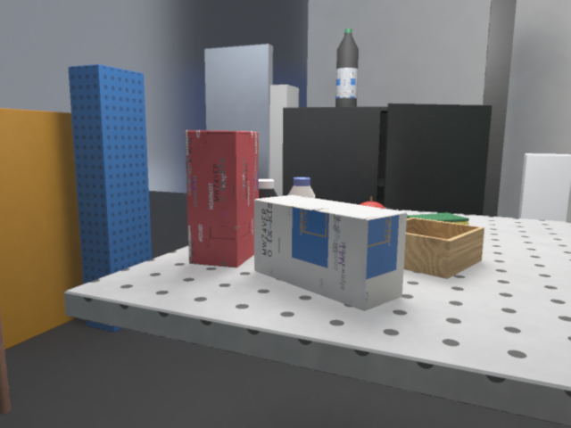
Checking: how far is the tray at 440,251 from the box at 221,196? around 28.3 centimeters
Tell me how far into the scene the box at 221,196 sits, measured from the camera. around 57.5 centimeters
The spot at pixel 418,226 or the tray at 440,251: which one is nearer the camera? the tray at 440,251
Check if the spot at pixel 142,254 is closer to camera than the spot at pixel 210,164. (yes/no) no
